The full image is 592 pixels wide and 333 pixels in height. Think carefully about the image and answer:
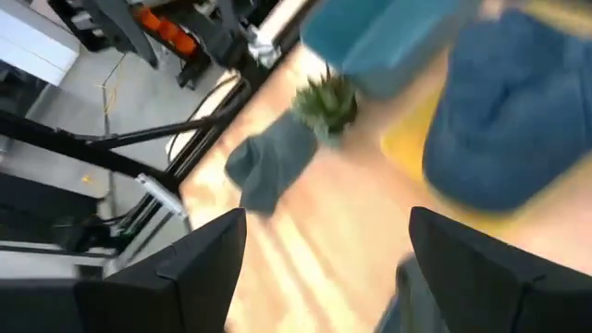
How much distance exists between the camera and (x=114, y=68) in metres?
4.38

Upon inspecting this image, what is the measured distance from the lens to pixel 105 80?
4.34 metres

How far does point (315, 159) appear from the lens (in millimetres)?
561

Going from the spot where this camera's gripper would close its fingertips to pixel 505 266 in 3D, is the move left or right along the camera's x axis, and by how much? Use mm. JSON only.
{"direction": "right", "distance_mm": 34}

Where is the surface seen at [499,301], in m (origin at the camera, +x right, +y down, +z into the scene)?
(0.044, 0.029, 0.064)

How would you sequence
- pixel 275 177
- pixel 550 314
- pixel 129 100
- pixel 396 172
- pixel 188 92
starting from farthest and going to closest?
pixel 129 100 → pixel 188 92 → pixel 275 177 → pixel 396 172 → pixel 550 314

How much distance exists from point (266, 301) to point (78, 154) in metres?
0.49

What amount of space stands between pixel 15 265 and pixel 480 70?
2828 mm

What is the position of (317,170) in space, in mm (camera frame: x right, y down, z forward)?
(37, 5, 548)

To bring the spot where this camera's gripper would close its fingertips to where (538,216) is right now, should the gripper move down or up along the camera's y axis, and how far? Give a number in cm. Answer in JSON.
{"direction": "down", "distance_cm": 3.8}

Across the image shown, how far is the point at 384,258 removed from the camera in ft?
1.39

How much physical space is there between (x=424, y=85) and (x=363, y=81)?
0.11 metres

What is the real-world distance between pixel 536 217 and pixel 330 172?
0.29 meters

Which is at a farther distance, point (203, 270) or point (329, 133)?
point (329, 133)

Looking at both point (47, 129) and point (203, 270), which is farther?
point (47, 129)

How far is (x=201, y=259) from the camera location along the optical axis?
0.07 m

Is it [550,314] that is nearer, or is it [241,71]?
[550,314]

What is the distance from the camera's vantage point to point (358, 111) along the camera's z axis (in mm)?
543

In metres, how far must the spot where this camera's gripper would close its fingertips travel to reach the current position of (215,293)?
0.05

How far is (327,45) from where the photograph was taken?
0.55m

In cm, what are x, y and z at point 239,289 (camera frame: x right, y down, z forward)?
(-11.0, 22.8, 55.8)

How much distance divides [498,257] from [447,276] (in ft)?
0.06

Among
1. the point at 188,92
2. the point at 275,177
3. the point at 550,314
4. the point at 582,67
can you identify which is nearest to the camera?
the point at 550,314

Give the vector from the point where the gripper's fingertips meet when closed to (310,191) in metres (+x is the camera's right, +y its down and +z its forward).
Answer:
(0.013, 0.023, 0.433)

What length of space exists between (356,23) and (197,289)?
1.958ft

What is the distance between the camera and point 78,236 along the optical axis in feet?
2.39

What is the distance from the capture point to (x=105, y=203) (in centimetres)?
299.9
